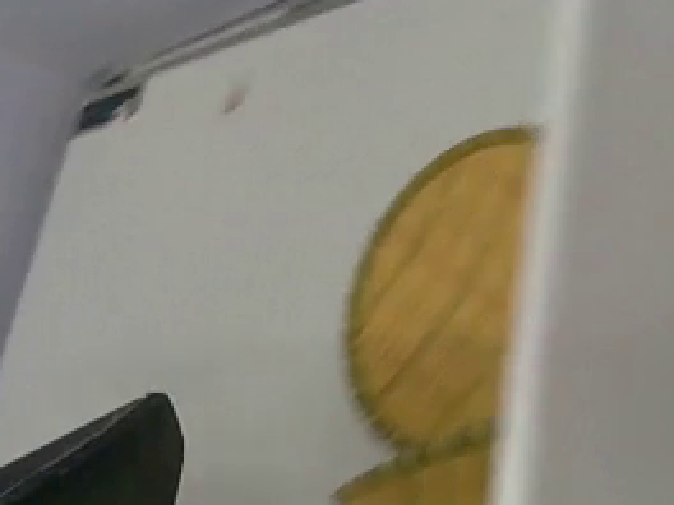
Tell me which of the spot at (636, 475) and the spot at (440, 87) sits nearer to the lens.
Answer:
The spot at (636, 475)
Is distance camera to the white plastic bin located at (555, 320) smaller than 0.12 m? Reply YES or NO.
Answer:
NO
In this picture, how far from the camera is the spot at (328, 57)? A rough figure will do.
Answer:
0.71 m
Which one is closer up, the spot at (98, 161) or the spot at (547, 350)?
Answer:
The spot at (547, 350)
Guess how far the spot at (448, 243) is from the lens. A rough figure will do.
Answer:
0.53 m
Quick one: depth of the spot at (108, 54)? A rough figure will do.
Answer:
0.98 m
Estimate the distance that separates the spot at (440, 87) and the white plastic bin located at (555, 320). A rough figure will do.
Answer:
0.36 m
What's the as-the-crow-flies distance from the spot at (328, 57) to the spot at (448, 243)? A rough figure will do.
Answer:
0.23 m
